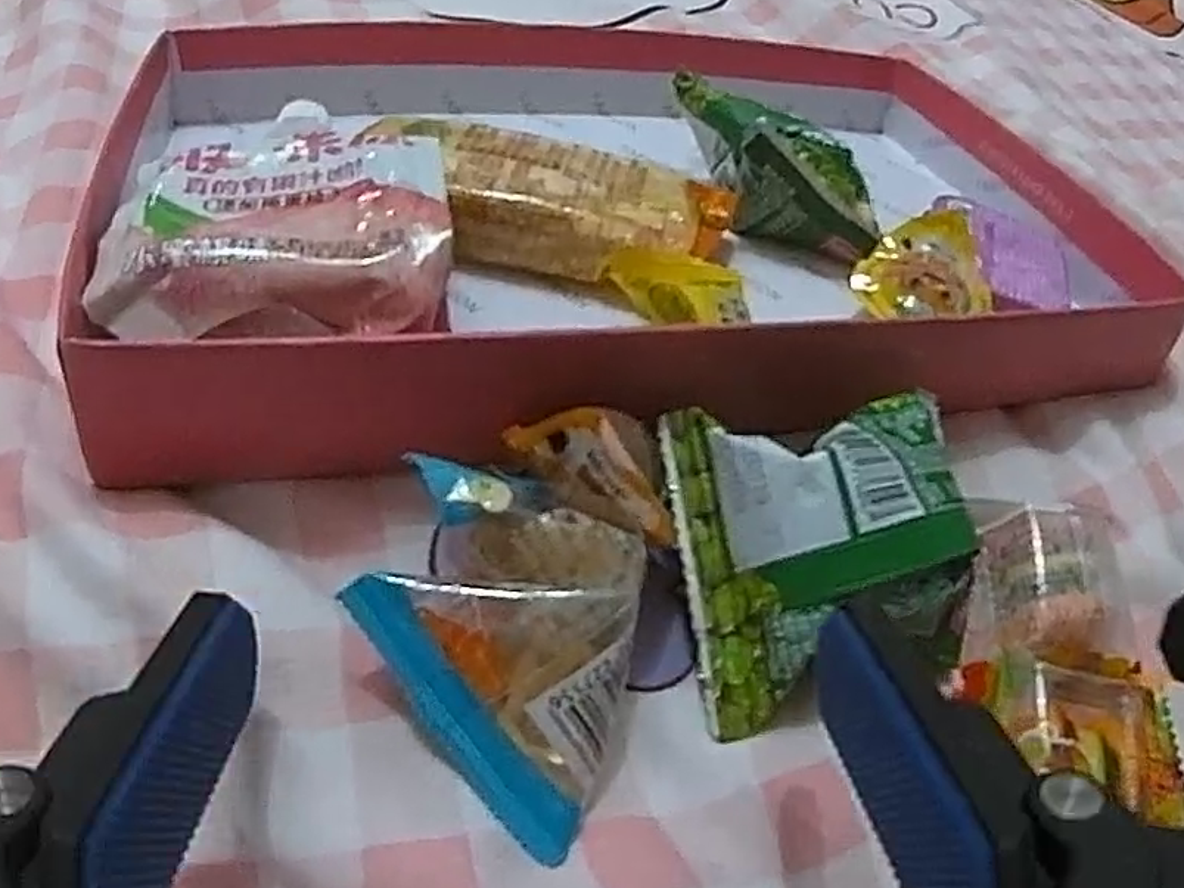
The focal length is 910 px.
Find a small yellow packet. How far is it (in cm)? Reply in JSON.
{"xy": [677, 285], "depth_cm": 20.0}
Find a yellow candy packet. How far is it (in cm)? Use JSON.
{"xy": [928, 263], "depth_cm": 21.7}
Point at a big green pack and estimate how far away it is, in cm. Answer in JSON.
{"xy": [788, 543], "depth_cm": 14.3}
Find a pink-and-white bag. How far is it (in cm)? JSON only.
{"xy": [274, 248], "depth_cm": 16.0}
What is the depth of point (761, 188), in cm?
23.9
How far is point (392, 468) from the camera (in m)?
0.165
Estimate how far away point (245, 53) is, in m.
0.271
